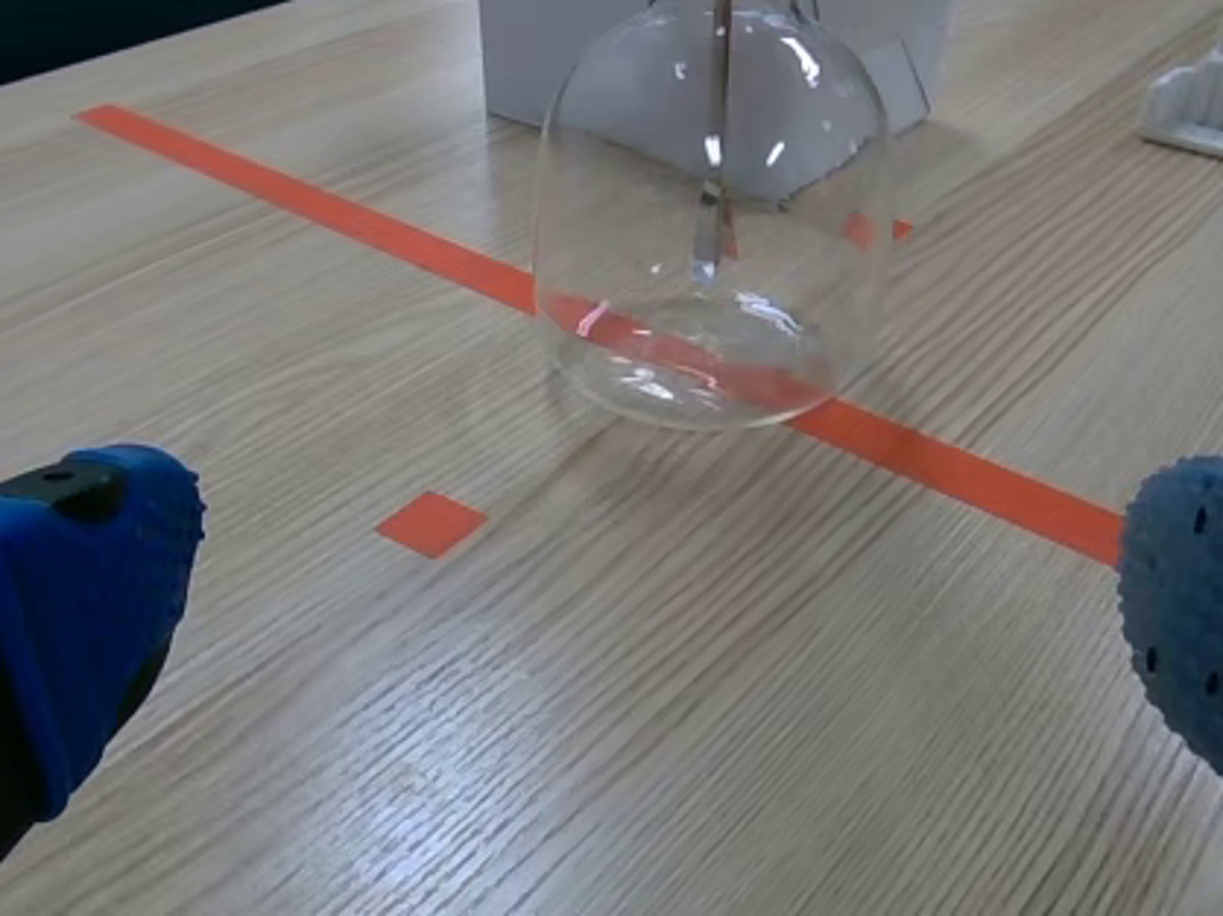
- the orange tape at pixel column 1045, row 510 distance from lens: 0.283 m.
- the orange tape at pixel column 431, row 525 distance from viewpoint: 0.283 m.
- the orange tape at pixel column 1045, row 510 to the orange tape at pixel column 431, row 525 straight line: 0.151 m.
